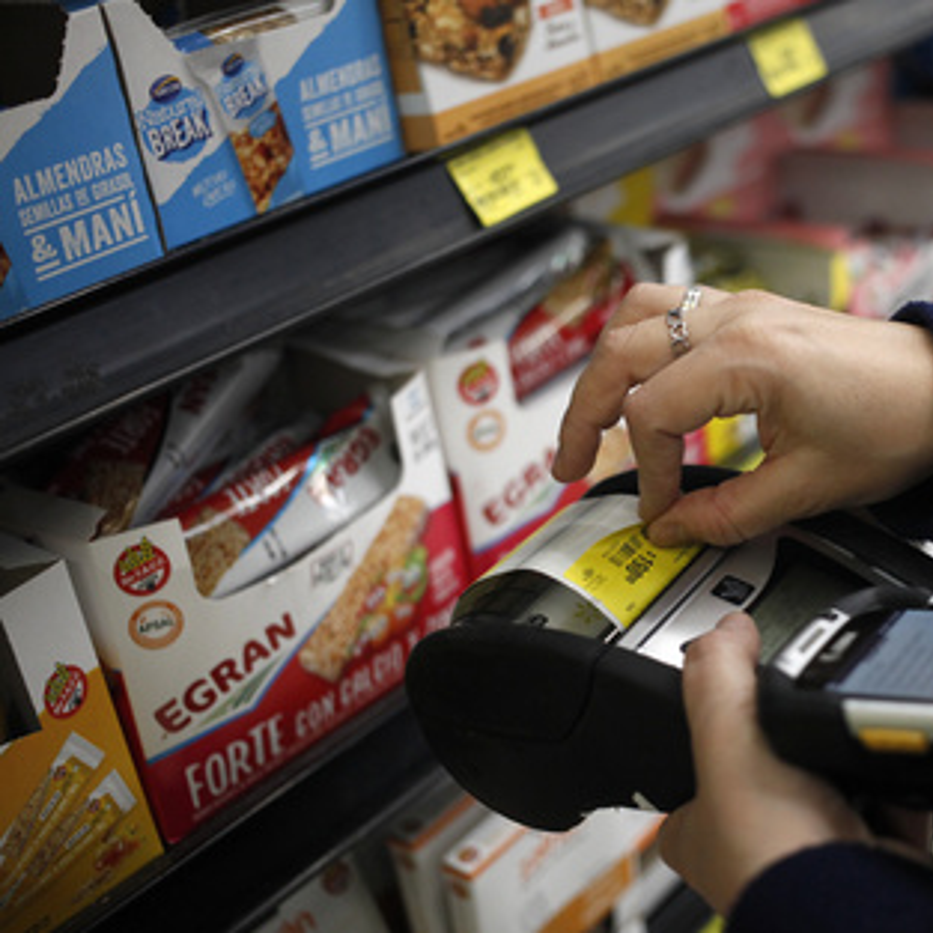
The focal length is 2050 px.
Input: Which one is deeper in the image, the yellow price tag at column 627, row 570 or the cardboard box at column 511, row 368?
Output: The cardboard box.
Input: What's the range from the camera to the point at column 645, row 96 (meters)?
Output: 0.843 meters.
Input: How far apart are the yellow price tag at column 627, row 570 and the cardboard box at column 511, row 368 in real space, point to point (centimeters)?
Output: 17.7 centimeters.
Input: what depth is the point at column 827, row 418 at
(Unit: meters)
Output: 0.701 meters.
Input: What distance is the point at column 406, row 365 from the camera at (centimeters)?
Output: 80.3 centimeters.
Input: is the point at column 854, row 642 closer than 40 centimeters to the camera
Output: No.
